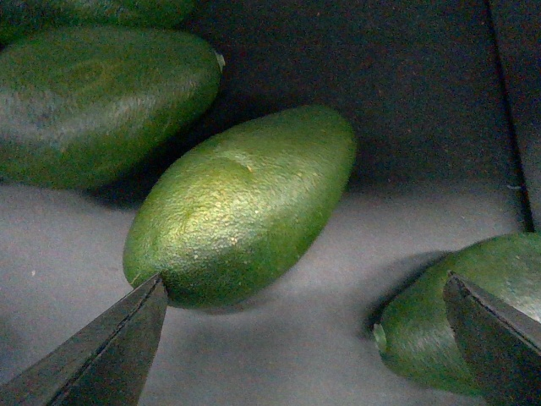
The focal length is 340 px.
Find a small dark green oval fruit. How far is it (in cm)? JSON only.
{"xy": [239, 207], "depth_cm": 9.8}
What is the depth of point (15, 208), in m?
0.138
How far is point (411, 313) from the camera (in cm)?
11.5
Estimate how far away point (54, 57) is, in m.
0.105
